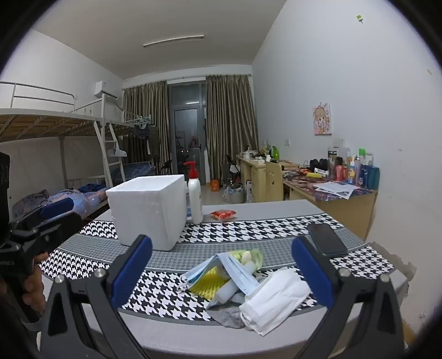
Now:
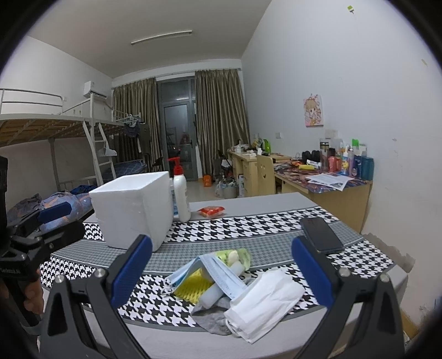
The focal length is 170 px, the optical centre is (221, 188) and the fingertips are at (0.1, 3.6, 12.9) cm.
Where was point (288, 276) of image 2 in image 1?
[296, 275]
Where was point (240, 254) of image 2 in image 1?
[252, 254]
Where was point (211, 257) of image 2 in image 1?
[227, 256]
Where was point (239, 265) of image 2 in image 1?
[252, 264]
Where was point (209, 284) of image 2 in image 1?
[224, 281]
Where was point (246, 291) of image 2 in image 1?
[259, 287]
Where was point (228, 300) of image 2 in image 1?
[242, 295]
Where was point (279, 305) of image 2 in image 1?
[288, 301]
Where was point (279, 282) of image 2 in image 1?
[289, 281]
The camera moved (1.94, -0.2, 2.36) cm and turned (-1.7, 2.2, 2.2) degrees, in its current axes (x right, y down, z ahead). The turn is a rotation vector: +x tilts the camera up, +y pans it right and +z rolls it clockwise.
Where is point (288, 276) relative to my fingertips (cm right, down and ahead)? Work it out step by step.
Same point in image 1: (296, 275)
Lens distortion: too large to triangulate
Depth by eye: about 23.0 cm
Right of the camera: about 10.8 cm
Down from the camera: about 14.1 cm
Offset = (right, down, depth) - fingertips = (10.8, 14.1, 23.0) - (0.1, 3.6, 12.9) = (10.7, 10.5, 10.1) cm
Is that point where the fingertips would close? no
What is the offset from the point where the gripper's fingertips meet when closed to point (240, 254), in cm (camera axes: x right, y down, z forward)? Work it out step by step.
Same point in image 1: (252, 254)
Lens distortion: small
With the camera's turn undone = (252, 254) rotated by (1.7, -2.2, -2.2) degrees = (247, 247)
Disparity in x = 247 - 240 = 7 px, too small to triangulate
Depth by eye: about 28.5 cm
Right of the camera: about 3.4 cm
Down from the camera: about 11.7 cm
Offset = (right, down, depth) - fingertips = (3.4, 11.7, 28.5) - (0.1, 3.6, 12.9) = (3.3, 8.1, 15.6) cm
Is that point where the fingertips would close? no
